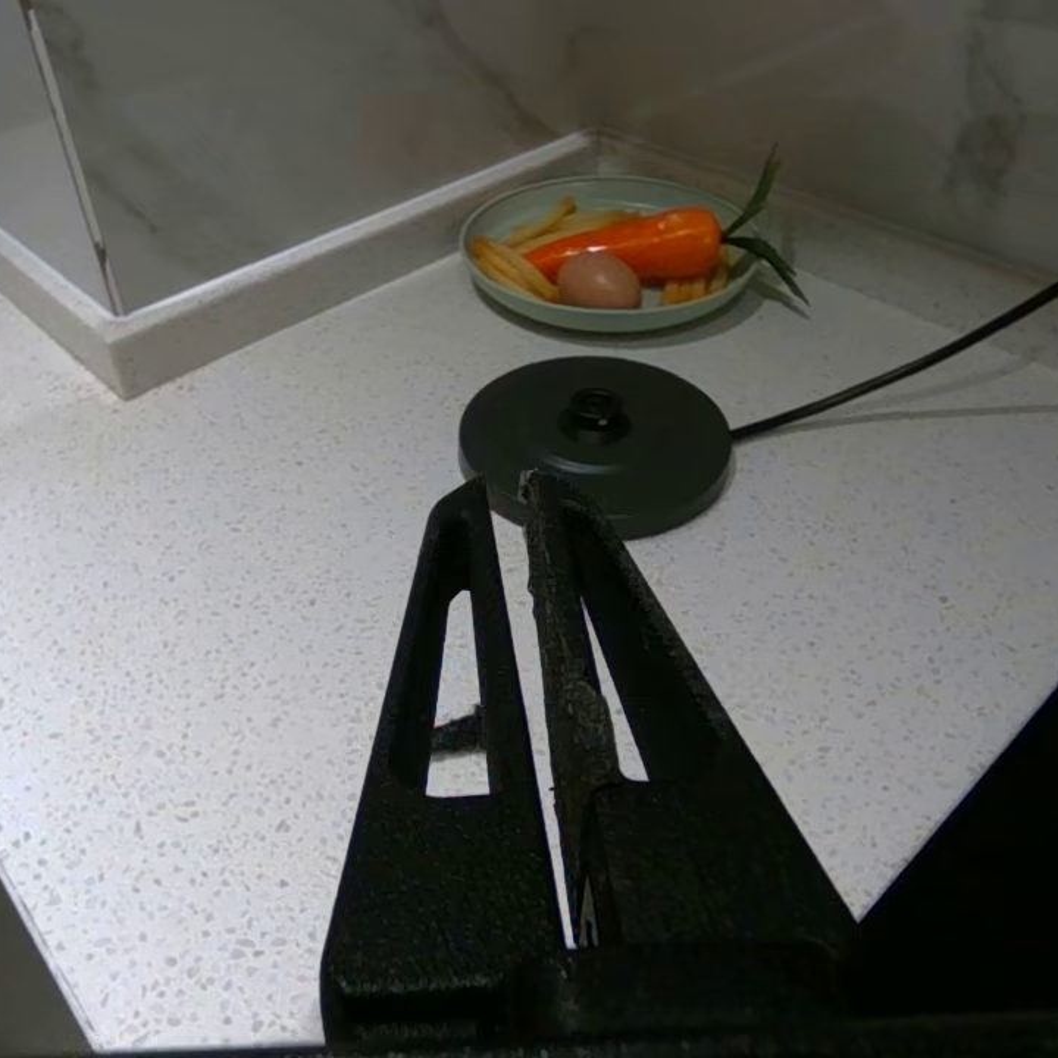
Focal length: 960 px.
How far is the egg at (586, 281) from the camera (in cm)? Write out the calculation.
Real size ≈ 4.9 cm
Edge pixels: (557, 281), (639, 281)
Size in pixels = 639 − 557 = 82 px
Distance = focal length × real size ÷ size in pixels = 960 × 4.9 ÷ 82 = 57.4 cm
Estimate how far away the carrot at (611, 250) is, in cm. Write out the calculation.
Real size ≈ 11.6 cm
Edge pixels: (530, 260), (720, 239)
Size in pixels = √((720 − 530)² + (260 − 239)²) = 191 px
Distance = focal length × real size ÷ size in pixels = 960 × 11.6 ÷ 191 = 58.3 cm
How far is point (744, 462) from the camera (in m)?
0.484
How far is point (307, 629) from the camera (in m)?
0.421
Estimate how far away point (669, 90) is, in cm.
65.5
